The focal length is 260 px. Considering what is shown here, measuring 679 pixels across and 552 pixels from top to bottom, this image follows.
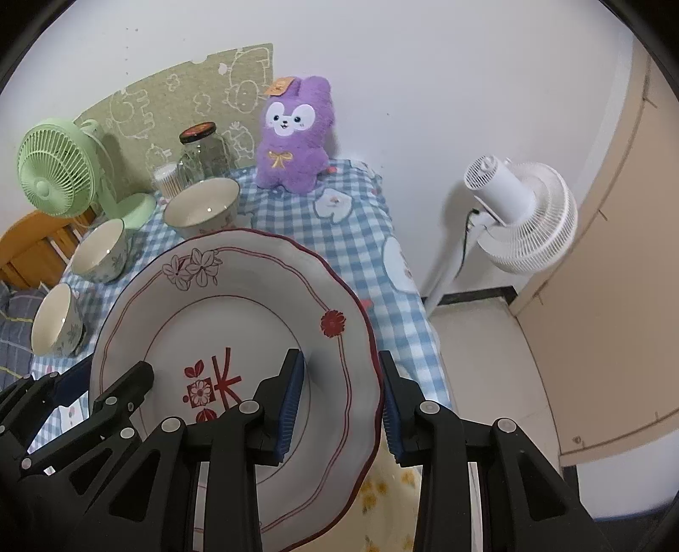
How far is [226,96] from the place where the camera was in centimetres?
36.5

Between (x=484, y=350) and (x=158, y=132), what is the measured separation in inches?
54.11

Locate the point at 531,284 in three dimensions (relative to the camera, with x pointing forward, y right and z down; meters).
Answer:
(0.975, 0.906, -0.034)

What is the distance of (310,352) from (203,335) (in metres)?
0.07

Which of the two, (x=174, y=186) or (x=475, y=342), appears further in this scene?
(x=475, y=342)

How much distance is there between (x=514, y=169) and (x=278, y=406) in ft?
2.29

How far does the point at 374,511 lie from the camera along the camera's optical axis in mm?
158

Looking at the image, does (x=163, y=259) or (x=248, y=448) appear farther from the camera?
(x=163, y=259)

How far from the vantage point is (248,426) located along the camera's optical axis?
0.07 metres

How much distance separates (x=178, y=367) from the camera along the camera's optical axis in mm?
129

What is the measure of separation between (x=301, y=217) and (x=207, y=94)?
32.9 centimetres

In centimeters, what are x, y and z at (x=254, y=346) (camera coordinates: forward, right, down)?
(13.4, -4.5, 3.0)

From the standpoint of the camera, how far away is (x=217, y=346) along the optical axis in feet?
0.45

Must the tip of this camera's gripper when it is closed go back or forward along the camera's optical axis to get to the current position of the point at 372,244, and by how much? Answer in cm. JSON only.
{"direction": "forward", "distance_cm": 23.5}

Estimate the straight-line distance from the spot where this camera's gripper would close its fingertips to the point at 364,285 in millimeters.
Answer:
207

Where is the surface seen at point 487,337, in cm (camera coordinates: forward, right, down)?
(106.8, 70.2, 21.7)

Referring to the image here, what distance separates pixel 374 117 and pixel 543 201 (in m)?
0.41

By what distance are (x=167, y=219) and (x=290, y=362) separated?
1.099 ft

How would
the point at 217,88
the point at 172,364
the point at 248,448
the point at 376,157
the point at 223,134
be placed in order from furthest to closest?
1. the point at 376,157
2. the point at 223,134
3. the point at 217,88
4. the point at 172,364
5. the point at 248,448

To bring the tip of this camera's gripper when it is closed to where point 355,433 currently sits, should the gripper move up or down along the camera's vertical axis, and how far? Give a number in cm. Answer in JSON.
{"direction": "down", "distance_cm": 2.1}

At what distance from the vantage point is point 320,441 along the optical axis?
0.338 ft

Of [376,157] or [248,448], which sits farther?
[376,157]

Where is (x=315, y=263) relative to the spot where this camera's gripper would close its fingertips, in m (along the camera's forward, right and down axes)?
(0.002, -0.012, -0.051)

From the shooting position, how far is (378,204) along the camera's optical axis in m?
0.43

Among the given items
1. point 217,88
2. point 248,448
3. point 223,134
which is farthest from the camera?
point 223,134

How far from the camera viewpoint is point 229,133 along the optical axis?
433 millimetres

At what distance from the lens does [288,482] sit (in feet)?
0.30
